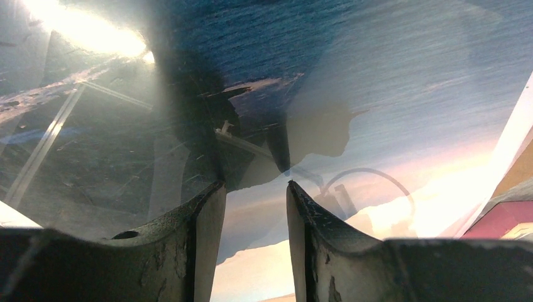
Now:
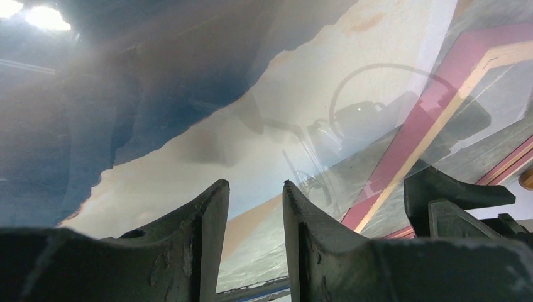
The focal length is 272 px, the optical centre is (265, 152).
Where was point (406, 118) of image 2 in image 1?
hidden
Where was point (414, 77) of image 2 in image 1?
[459, 223]
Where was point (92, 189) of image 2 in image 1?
[225, 259]
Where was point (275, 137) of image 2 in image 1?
hidden
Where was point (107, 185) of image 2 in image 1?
[234, 258]
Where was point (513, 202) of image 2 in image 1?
out of view
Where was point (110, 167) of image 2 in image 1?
[242, 249]
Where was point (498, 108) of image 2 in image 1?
out of view
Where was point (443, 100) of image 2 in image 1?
hidden
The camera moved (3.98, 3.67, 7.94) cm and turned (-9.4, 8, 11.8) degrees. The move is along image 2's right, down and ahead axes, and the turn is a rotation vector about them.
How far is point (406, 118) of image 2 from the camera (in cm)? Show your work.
Match in image 1: hidden, so can't triangulate
Depth ≈ 21.0 cm
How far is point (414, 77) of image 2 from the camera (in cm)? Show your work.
Match in image 1: (459, 223)
Lens distortion: small
With the camera's turn undone = (459, 223) rotated by (9.4, -8, -11.8) degrees = (409, 140)
Parallax in y = 140 - 77 = 63 px
Pixels from centre = 140 - 152 = -12 px
Depth = (focal length × move down - pixels from centre × move ahead) / parallax = (272 × 3.67 - (-12) × 7.94) / 63 = (998.24 - (-95.28)) / 63 = 1093.52 / 63 = 17.4 cm
